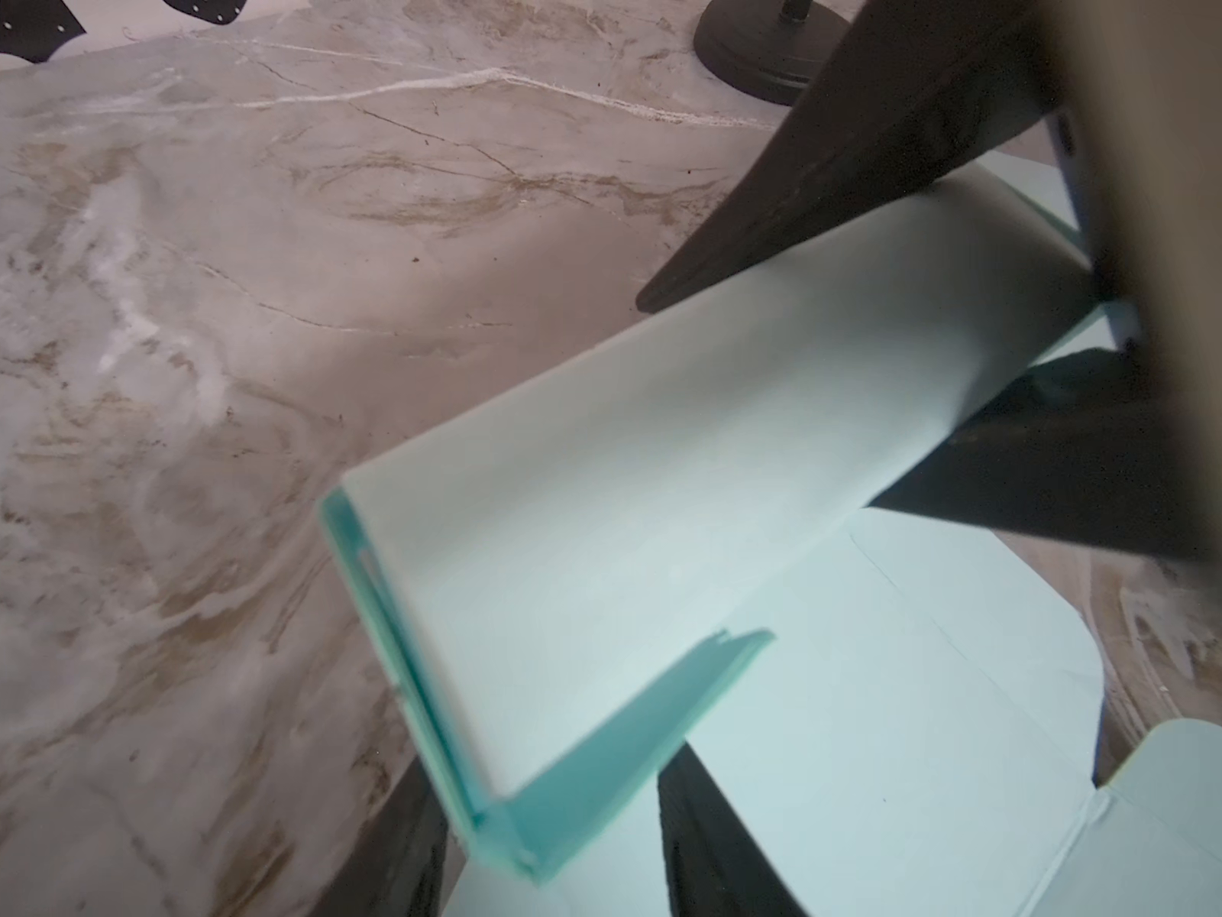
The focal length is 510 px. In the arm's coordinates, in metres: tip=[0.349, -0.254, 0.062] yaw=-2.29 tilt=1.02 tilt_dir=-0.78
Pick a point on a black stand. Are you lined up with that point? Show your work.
Black stand: pixel (764, 43)
Where the gripper would land if lowered straight down: (530, 795)
Error right in the picture ≈ 0.139 m
Error up in the picture ≈ 0.382 m
Picture right, in the arm's axes = (cos(yaw), sin(yaw)) = (cos(-2.29), sin(-2.29)) = (-0.659, -0.752)
Picture up, in the arm's axes = (-sin(yaw), cos(yaw)) = (0.752, -0.659)
Move = error right * picture right + error up * picture up = 0.139 * (-0.659, -0.752) + 0.382 * (0.752, -0.659) = (0.196, -0.356) m
Goal = tip + move = (0.349, -0.254) + (0.196, -0.356) = (0.545, -0.610) m
Distance to move = sqrt(0.196^2 + (-0.356)^2) = 0.406 m
Lined up (within 0.02 m)? 0.406 >= 0.02, so no
